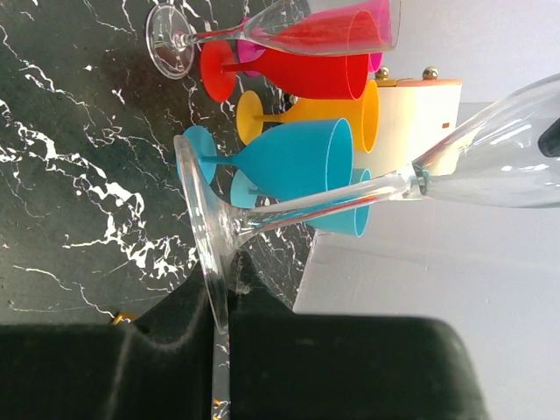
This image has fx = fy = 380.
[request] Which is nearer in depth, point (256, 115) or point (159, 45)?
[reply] point (159, 45)
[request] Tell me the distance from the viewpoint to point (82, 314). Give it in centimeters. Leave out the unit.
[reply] 30.1
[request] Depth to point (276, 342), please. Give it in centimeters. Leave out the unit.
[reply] 3.2
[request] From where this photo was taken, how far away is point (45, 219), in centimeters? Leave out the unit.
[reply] 26.2
